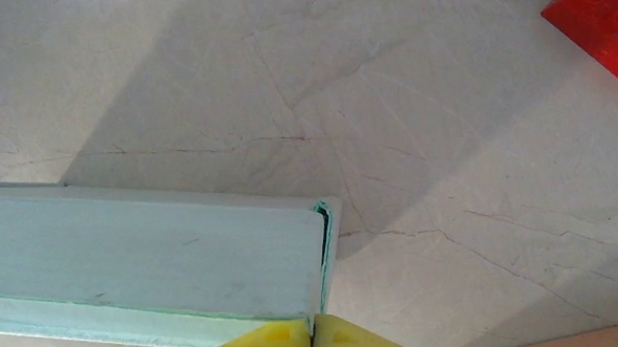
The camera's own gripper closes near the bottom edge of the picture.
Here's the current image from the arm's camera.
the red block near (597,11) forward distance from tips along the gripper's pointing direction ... 12cm
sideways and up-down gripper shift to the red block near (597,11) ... 12cm right, 6cm up
